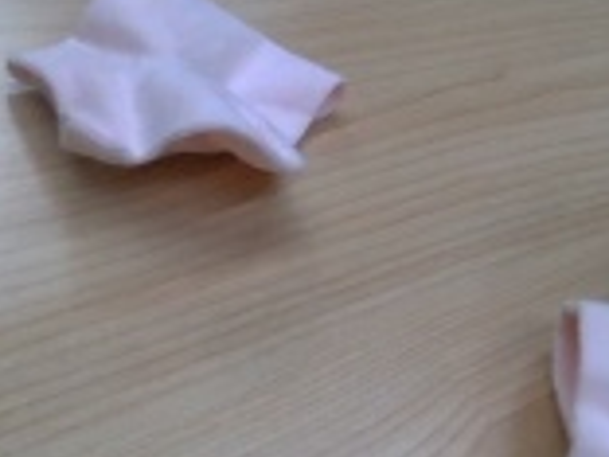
**Question:** How far does the point at x=544, y=396 sit from the point at x=571, y=173? [inches] Just the number.
**Answer:** 4.1

**Question:** What depth would a depth sensor at the camera report for the point at x=521, y=224? [inches] Just the number.
**Answer:** 10.3

**Question:** Could you estimate how far the point at x=560, y=87 is from the camera? [inches] Just the number.
**Answer:** 13.2

**Question:** Camera distance of the point at x=107, y=232? [inches] Just the number.
**Answer:** 8.4

**Question:** Tell me: the point at x=571, y=173 or the point at x=544, y=396, which is nearer the camera?
**Answer:** point at x=544, y=396

